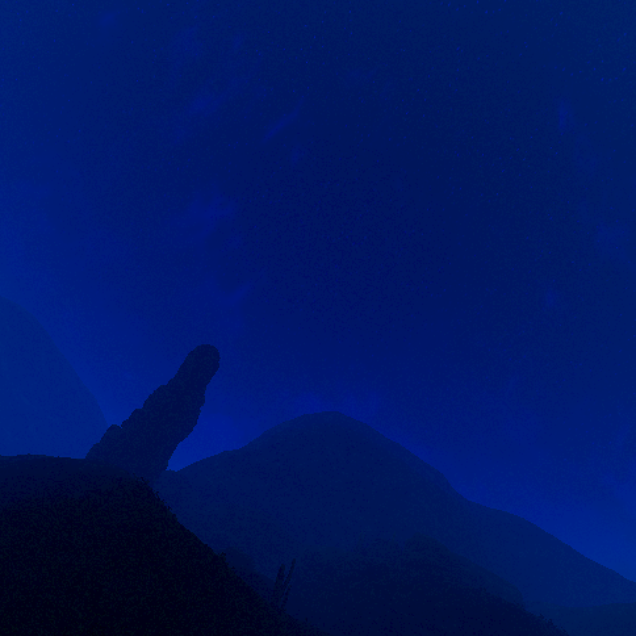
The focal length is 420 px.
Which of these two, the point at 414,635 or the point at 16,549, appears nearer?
the point at 16,549

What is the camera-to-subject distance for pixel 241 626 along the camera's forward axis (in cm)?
2727

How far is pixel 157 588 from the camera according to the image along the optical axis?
24.5 m

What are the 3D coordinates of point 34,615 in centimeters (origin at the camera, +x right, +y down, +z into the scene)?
(-1592, 1686, 2089)

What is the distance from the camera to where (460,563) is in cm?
5960

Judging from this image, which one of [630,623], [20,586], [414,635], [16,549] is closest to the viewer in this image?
[20,586]

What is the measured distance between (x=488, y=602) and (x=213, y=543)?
3880 cm

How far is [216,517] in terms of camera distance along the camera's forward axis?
6801 centimetres

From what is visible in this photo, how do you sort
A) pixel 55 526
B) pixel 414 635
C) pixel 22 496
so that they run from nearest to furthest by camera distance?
pixel 55 526 < pixel 22 496 < pixel 414 635

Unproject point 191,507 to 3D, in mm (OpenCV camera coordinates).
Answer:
(-23544, 35552, 72643)

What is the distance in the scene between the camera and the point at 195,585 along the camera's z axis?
2682 centimetres

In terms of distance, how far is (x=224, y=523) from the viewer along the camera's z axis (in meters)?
66.2

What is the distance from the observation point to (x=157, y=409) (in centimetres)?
6488

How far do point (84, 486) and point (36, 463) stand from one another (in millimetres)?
10940

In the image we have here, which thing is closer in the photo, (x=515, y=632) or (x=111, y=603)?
(x=111, y=603)

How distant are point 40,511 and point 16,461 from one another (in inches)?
814

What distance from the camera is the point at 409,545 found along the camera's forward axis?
60559mm

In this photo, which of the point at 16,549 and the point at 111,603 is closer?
the point at 111,603

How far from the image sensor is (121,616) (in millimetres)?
21987

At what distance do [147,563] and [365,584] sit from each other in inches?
1357

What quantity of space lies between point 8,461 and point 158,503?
941 inches

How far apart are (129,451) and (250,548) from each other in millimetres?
24403

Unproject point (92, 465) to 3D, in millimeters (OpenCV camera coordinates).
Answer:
(-26475, 17681, 45611)
